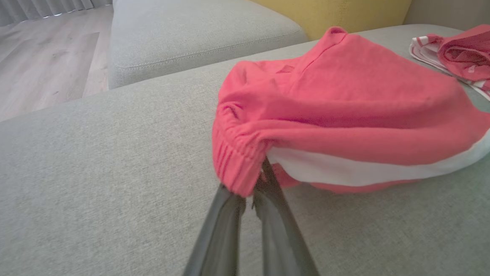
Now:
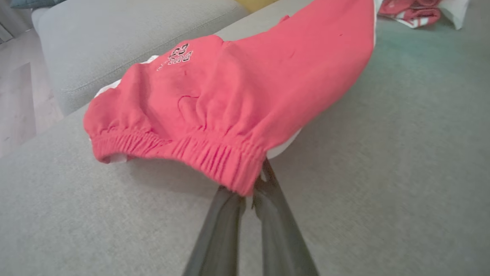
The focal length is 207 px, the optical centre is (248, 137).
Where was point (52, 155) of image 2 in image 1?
[80, 124]
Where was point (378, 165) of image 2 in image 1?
[421, 254]
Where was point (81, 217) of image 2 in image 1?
[81, 198]
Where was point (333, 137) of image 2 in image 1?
[373, 202]
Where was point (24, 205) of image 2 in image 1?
[37, 165]
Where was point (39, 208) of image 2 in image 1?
[48, 173]
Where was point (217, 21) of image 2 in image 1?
[275, 40]
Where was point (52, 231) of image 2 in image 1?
[50, 201]
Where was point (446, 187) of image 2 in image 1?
out of view
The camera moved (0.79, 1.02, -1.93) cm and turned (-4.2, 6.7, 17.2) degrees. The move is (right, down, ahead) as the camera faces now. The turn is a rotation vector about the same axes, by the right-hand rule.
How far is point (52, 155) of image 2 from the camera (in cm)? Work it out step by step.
Same point in image 1: (80, 124)
Lens distortion: too large to triangulate
Estimated depth ≈ 24.0 cm
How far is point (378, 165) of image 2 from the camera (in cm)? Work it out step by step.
Same point in image 1: (421, 254)
Lens distortion: too large to triangulate
Estimated depth ≈ 16.8 cm
